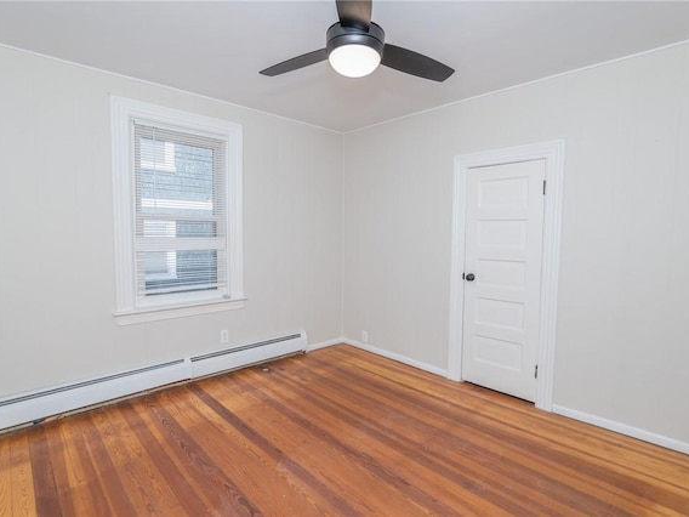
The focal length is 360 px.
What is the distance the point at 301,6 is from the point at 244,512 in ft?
8.64

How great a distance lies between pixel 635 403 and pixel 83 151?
437 centimetres

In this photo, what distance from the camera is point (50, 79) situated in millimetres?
2538

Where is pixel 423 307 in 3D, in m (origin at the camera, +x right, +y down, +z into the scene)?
(0.82, 0.51, 3.67)

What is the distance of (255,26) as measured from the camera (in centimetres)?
212

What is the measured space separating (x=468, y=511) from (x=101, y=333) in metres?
2.84

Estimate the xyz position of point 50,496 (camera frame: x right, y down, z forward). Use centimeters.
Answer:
(-154, 125, 187)

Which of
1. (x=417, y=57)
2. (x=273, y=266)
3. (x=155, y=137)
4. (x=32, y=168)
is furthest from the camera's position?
(x=273, y=266)

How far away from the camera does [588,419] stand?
8.66 feet

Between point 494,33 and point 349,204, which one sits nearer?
point 494,33

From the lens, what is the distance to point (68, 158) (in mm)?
2640

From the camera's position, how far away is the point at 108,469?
2.08 meters

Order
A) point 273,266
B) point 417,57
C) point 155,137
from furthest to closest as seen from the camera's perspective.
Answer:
point 273,266 > point 155,137 > point 417,57

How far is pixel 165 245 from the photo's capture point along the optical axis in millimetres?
3143

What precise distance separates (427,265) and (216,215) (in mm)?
2149

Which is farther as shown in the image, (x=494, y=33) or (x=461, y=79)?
(x=461, y=79)

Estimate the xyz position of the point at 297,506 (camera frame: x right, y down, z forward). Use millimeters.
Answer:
(-237, 1266, 1821)

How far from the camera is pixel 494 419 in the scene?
2711 mm

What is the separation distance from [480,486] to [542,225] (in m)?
1.94

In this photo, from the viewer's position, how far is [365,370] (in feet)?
12.0

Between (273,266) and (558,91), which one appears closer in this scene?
(558,91)

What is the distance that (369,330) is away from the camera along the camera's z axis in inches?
167

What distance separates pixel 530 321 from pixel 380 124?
2.52 meters
